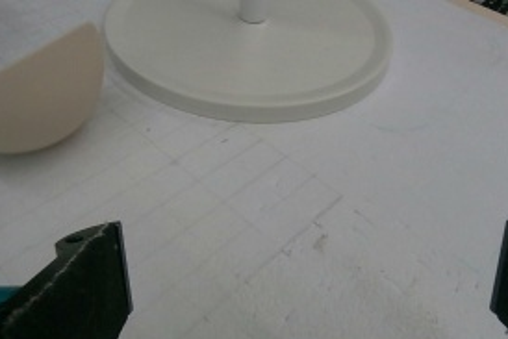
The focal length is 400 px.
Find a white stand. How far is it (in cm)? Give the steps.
Location: (279, 60)
Opposite edges: (114, 61), (388, 61)
Size in pixels = 388 - 114 = 274 px
Actual size ≈ 17.9 cm
Depth = focal length · actual size / size in pixels = 400 · 17.9 / 274 = 26.1 cm
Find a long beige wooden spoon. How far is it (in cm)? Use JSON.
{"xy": [19, 108], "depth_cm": 18.1}
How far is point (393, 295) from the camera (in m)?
0.175
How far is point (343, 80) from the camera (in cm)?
25.1
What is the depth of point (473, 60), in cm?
30.0
